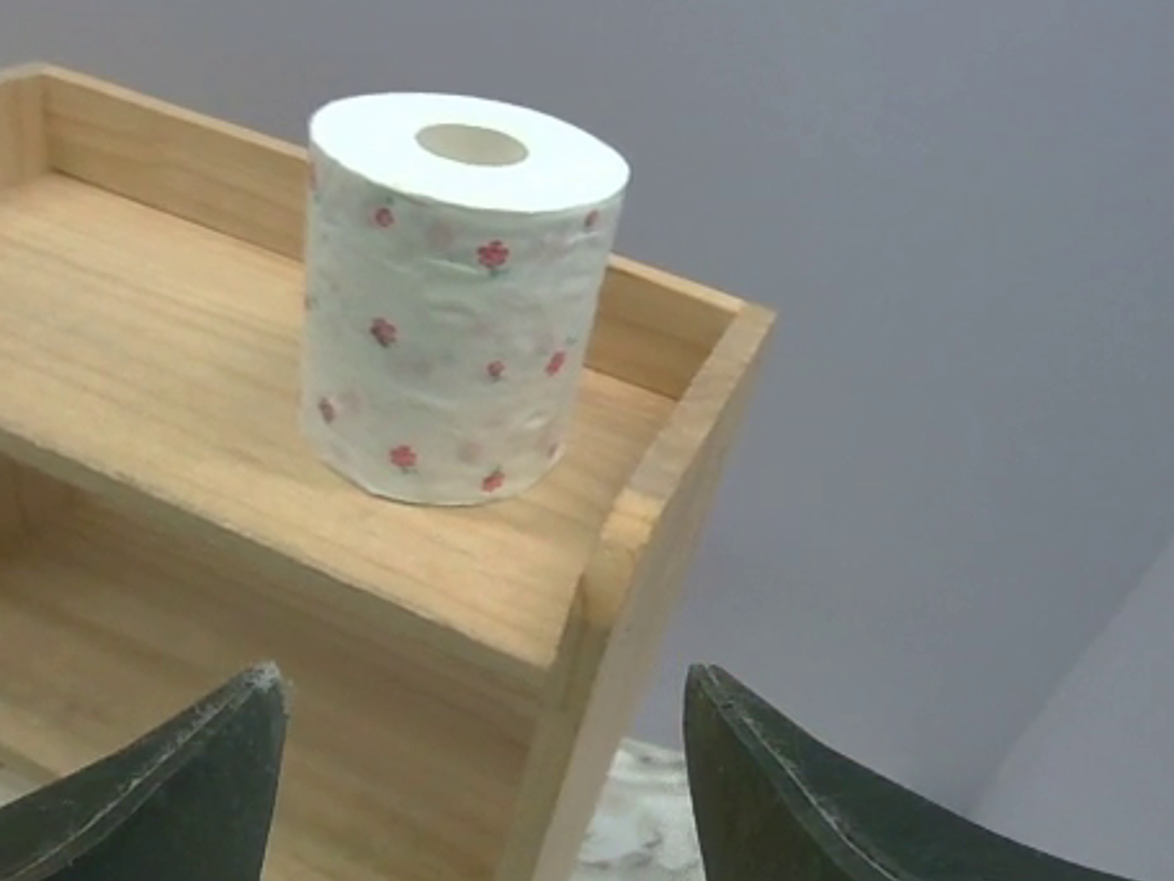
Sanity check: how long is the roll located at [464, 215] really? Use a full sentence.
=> The real-world length of the roll located at [464, 215] comes to approximately 14.9 cm.
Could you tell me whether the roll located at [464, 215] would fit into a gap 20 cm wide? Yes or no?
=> Yes.
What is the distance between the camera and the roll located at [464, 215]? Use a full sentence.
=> Relative to the camera, the roll located at [464, 215] sits at a depth of 30.4 cm.
